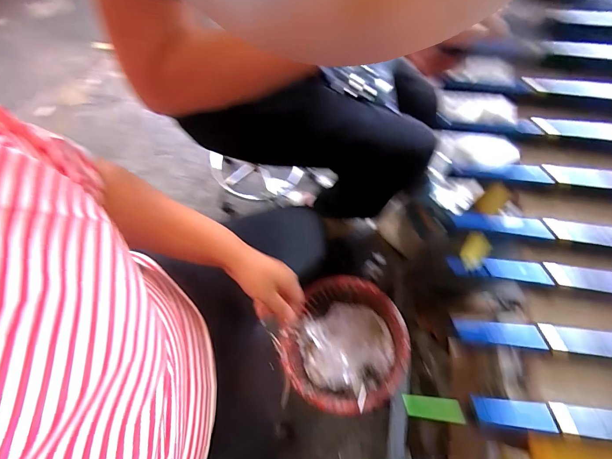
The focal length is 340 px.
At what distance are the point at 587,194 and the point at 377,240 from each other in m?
0.799

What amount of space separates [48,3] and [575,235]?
2.212 m

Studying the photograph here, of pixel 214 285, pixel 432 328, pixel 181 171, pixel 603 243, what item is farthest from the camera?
pixel 181 171

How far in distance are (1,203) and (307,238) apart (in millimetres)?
487

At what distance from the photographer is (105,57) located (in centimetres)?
135.8

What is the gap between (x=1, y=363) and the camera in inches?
7.24

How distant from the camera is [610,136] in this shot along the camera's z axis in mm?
304

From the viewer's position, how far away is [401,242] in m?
1.045

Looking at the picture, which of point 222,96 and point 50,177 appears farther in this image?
point 222,96

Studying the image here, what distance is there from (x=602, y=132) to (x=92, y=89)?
1601mm

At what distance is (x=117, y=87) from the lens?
1325 mm

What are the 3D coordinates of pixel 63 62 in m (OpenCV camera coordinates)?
(-0.997, -0.685, 1.373)

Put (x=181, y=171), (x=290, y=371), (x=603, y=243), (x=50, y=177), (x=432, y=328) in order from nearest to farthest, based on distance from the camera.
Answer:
(x=50, y=177) < (x=603, y=243) < (x=290, y=371) < (x=432, y=328) < (x=181, y=171)

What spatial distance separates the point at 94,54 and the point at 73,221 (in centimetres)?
151.9

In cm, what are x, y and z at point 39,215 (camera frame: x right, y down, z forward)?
(-17.0, -0.9, 21.3)

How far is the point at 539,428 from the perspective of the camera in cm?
22.6

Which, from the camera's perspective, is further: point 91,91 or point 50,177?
point 91,91

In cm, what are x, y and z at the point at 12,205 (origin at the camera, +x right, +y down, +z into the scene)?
(-17.7, -1.4, 20.3)

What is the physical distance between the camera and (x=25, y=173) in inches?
8.27

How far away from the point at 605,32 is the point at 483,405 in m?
0.390

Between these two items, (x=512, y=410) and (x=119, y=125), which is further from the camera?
(x=119, y=125)

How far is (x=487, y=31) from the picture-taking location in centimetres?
33.1

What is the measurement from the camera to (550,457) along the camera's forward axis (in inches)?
8.84
